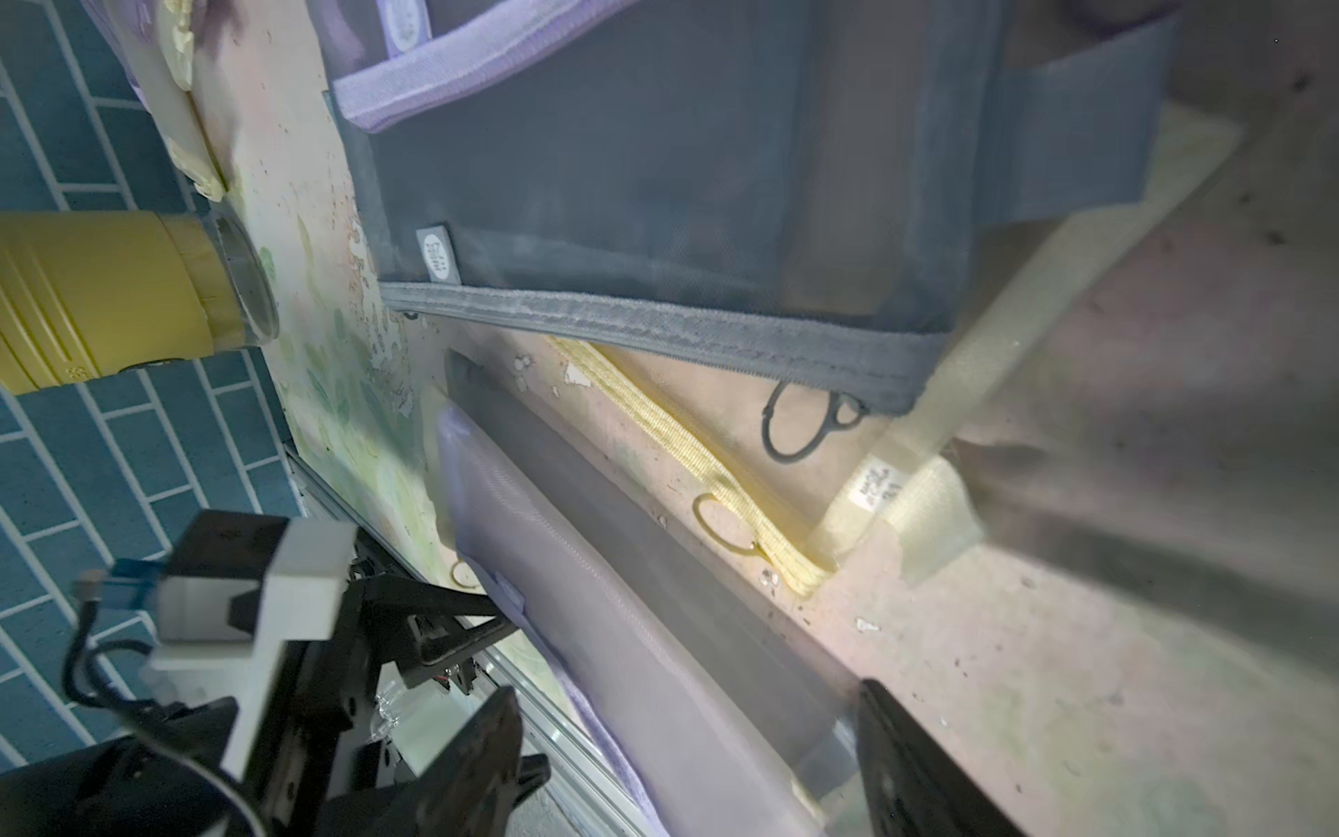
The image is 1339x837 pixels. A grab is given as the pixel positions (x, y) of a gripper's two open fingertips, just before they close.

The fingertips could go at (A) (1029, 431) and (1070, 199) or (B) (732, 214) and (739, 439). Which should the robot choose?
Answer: B

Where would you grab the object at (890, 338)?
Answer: [[689, 399], [693, 248]]

